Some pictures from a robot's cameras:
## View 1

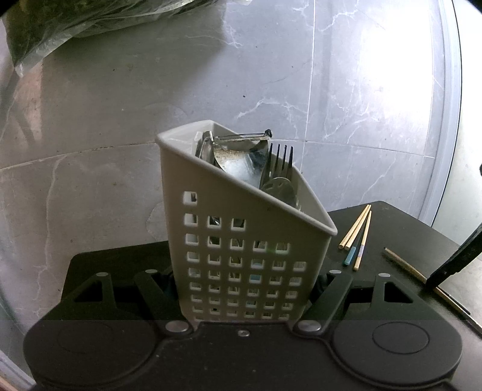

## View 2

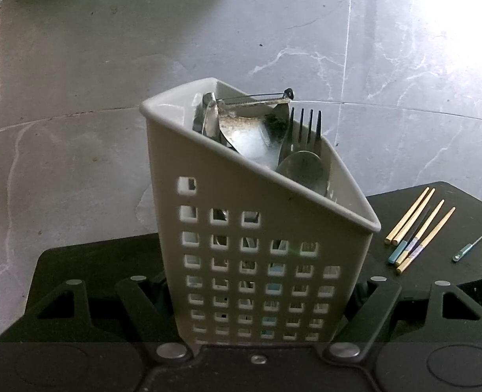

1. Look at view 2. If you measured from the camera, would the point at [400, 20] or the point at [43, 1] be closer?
the point at [43, 1]
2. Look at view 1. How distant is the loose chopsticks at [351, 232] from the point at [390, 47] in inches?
16.9 inches
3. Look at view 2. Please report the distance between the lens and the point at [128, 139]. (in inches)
11.3 inches
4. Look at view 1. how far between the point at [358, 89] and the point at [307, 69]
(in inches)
4.9 inches
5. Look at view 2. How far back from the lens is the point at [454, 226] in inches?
15.7 inches
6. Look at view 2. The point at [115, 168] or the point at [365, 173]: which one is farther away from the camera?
the point at [365, 173]
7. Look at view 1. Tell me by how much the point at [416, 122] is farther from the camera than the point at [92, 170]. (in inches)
5.7 inches
